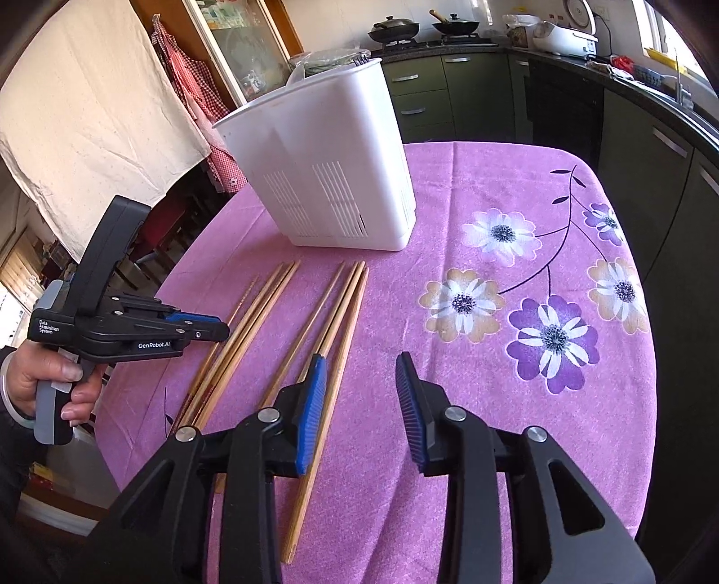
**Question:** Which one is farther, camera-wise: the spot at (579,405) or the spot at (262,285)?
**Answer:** the spot at (262,285)

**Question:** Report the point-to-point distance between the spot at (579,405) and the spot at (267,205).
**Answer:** approx. 11.8 in

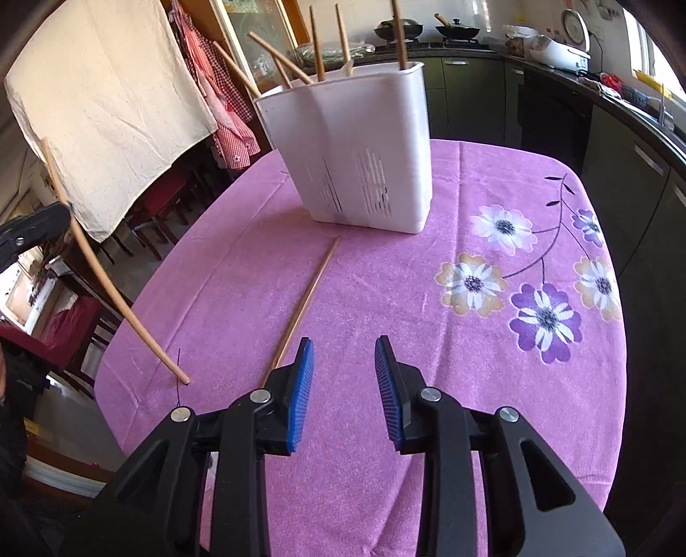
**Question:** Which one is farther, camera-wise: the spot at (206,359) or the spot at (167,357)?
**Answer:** the spot at (206,359)

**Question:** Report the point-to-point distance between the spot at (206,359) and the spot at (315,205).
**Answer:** approx. 7.7 in

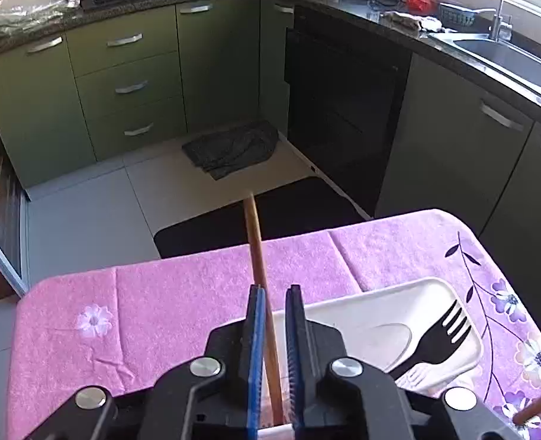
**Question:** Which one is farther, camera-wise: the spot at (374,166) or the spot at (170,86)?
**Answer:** the spot at (170,86)

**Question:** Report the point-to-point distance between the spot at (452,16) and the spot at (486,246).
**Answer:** approx. 30.2 in

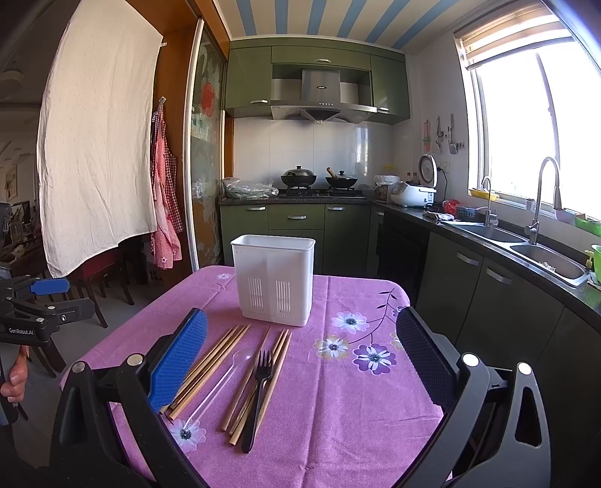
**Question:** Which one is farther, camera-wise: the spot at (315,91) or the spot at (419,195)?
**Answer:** the spot at (315,91)

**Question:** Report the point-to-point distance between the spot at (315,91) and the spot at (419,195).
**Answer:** approx. 51.4 in

